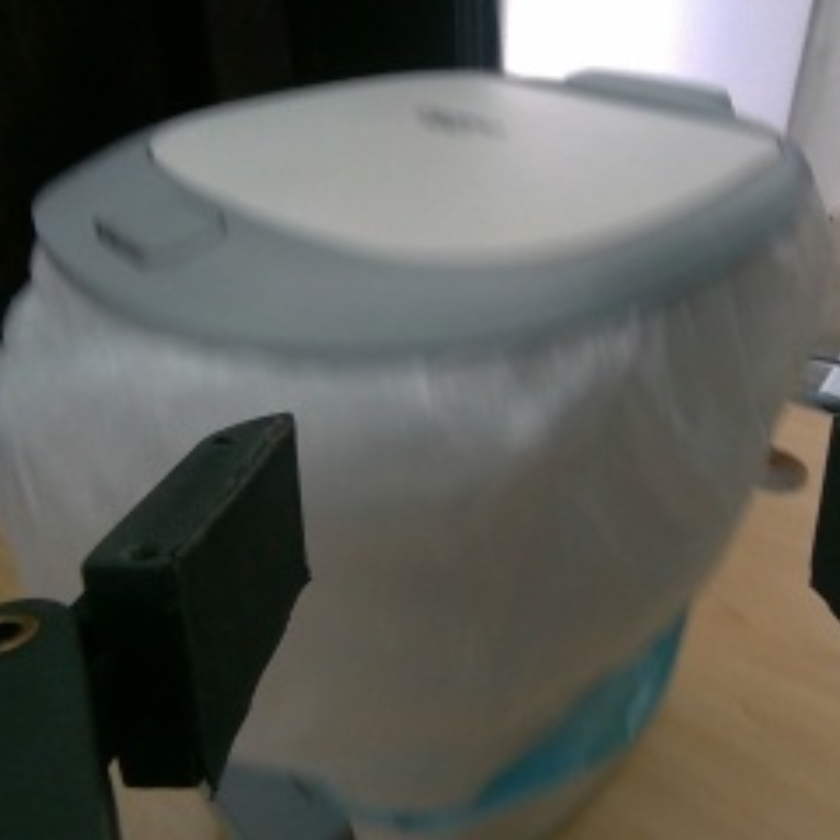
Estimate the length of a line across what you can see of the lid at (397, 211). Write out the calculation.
Physical size: about 19.3 cm
Opposite edges: (36, 211), (792, 211)
Size in pixels = 792 - 36 = 756 px
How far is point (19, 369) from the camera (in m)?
0.147
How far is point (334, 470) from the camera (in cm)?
13.6
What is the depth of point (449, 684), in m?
0.182
